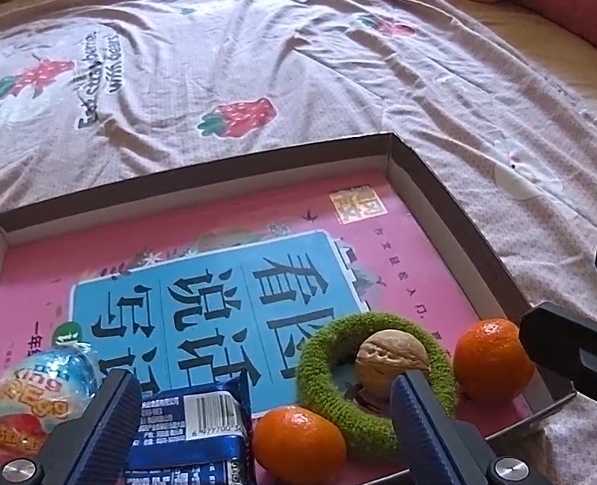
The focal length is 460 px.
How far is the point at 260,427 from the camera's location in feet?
0.571

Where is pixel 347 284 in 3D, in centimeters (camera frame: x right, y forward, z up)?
(2.9, 26.9, -2.4)

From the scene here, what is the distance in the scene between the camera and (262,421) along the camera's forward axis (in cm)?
17.5

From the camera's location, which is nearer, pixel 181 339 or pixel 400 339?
pixel 400 339

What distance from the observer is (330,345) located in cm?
21.7

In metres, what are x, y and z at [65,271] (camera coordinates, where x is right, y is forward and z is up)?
(-0.154, 0.279, -0.018)

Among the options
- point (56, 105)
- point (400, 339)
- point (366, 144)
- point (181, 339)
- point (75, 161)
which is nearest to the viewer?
point (400, 339)

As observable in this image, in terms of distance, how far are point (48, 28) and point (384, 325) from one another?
695 mm

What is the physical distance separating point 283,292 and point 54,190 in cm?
21.6

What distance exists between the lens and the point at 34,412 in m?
0.160

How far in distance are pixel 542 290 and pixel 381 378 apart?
0.438ft

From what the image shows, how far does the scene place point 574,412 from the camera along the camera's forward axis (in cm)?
20.3

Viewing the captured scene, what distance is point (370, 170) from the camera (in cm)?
34.0

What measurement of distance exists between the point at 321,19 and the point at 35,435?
1.839ft

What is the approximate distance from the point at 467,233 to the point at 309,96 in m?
0.224

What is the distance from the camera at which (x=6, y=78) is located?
0.486m

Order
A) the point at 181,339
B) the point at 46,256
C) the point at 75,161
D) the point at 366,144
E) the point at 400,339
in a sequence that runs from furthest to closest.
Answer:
the point at 75,161, the point at 366,144, the point at 46,256, the point at 181,339, the point at 400,339

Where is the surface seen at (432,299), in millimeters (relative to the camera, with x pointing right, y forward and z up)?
(77, 257, -32)

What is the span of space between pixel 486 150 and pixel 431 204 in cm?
10.7

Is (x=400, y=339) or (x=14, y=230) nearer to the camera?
(x=400, y=339)

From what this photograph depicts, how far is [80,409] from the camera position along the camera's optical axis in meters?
0.175

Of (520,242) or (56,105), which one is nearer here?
(520,242)

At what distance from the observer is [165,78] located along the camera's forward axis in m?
0.457
